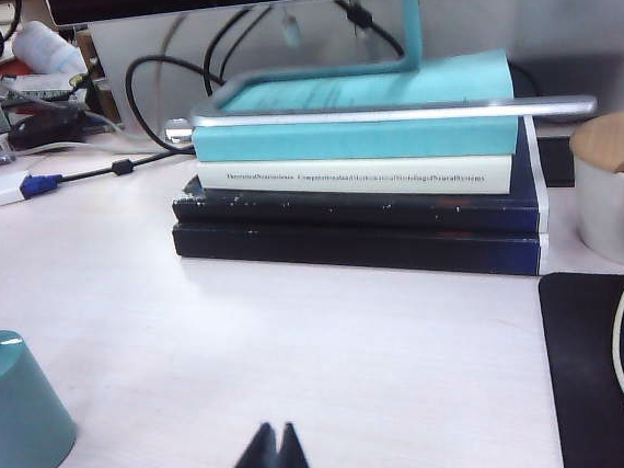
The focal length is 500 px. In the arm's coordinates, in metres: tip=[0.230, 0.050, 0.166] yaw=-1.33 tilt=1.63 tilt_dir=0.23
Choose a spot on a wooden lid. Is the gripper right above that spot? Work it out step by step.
Wooden lid: pixel (610, 141)
Going straight down, the gripper lands: below the picture
Gap right in the picture ≈ 0.189 m
Gap up in the picture ≈ 0.267 m
Picture right, in the arm's axes = (cos(yaw), sin(yaw)) = (cos(-1.33), sin(-1.33)) = (0.238, -0.971)
Picture up, in the arm's axes = (-sin(yaw), cos(yaw)) = (0.971, 0.238)
Move = gap right × picture right + gap up × picture up = 0.189 × (0.238, -0.971) + 0.267 × (0.971, 0.238) = (0.304, -0.120) m
New position = tip + move = (0.230, 0.050) + (0.304, -0.120) = (0.534, -0.070) m
Distance to move = √(0.304² + (-0.120)²) = 0.327 m
Lined up (within 0.02 m)? 0.327 ≥ 0.02, so no
